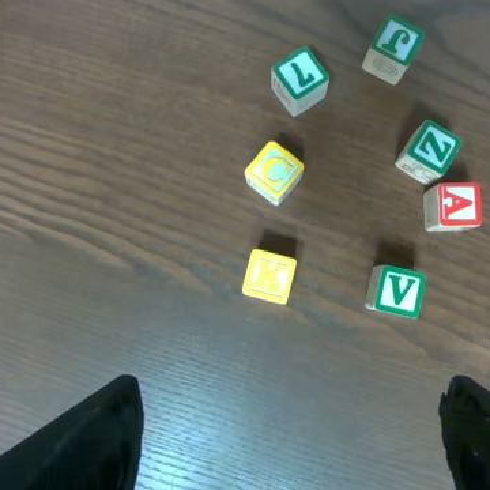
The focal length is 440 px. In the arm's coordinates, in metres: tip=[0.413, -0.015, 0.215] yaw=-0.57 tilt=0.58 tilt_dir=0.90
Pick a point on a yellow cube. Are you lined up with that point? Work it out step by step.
Yellow cube: at (268, 272)
Going straight down, the gripper lands at: (268, 329)
Gap right in the picture ≈ 0.000 m
Gap up in the picture ≈ 0.038 m
Picture right, in the arm's axes = (cos(yaw), sin(yaw)) = (cos(-0.57), sin(-0.57)) = (0.842, -0.540)
Picture up, in the arm's axes = (-sin(yaw), cos(yaw)) = (0.540, 0.842)
Move = gap right · picture right + gap up · picture up = 0.000 · (0.842, -0.540) + 0.038 · (0.540, 0.842) = (0.021, 0.032) m
Goal = tip + move = (0.413, -0.015) + (0.021, 0.032) = (0.434, 0.017) m
Distance to move = √(0.021² + 0.032²) = 0.038 m
Lined up (within 0.02 m)? 0.038 ≥ 0.02, so no
